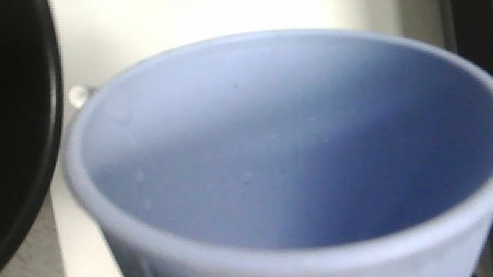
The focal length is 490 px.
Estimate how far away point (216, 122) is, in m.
0.115
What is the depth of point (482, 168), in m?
0.086
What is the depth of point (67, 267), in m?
0.382
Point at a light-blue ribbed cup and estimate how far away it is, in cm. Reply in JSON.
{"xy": [293, 191], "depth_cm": 13.0}
